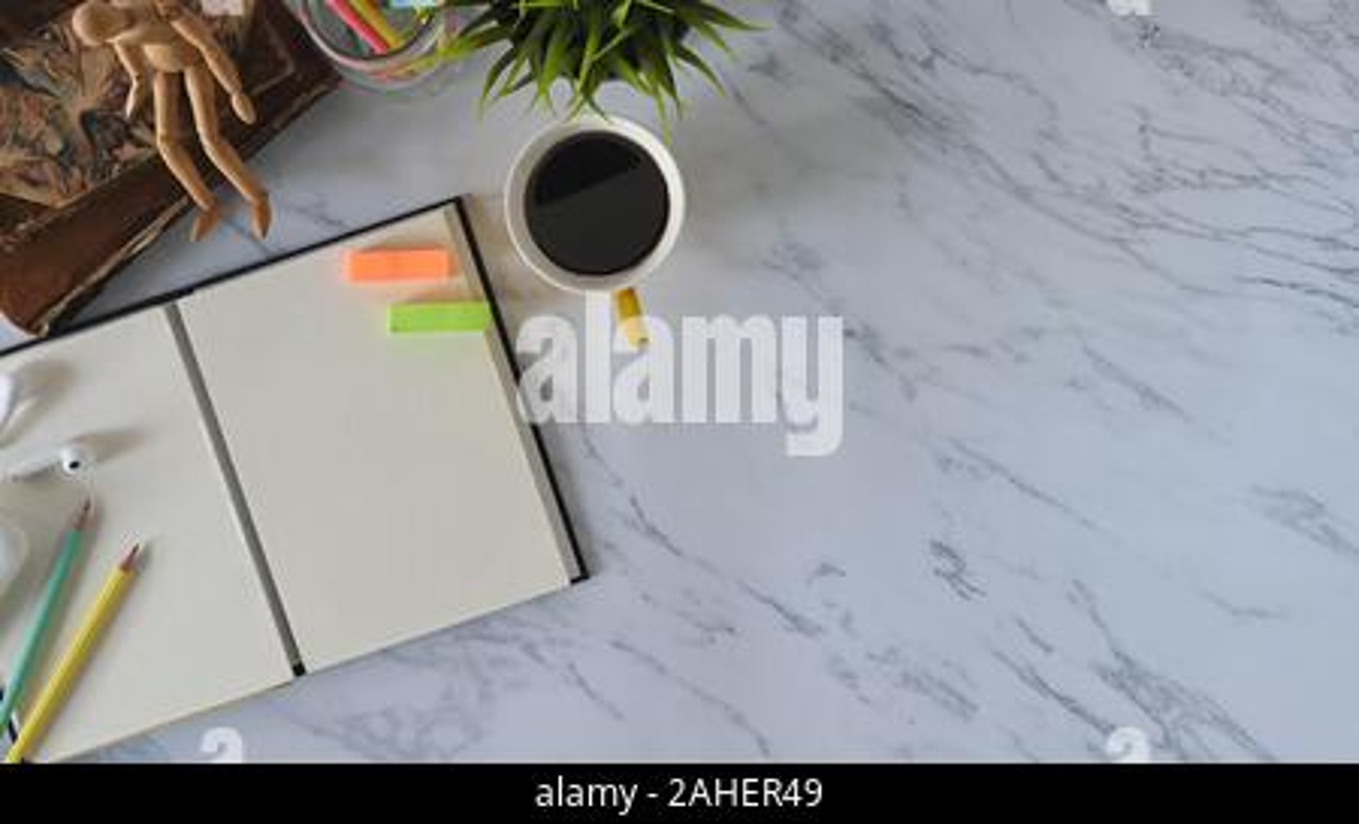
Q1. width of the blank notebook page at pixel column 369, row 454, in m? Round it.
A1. ~0.14 m.

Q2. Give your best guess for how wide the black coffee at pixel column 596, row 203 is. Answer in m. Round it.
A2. ~0.07 m.

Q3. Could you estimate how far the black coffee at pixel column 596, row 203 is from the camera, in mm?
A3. ~1081 mm.

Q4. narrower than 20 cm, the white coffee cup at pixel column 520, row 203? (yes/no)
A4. Yes.

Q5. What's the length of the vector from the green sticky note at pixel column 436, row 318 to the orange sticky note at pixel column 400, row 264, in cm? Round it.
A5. ~3 cm.

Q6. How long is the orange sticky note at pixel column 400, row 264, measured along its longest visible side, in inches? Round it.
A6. ~2 in.

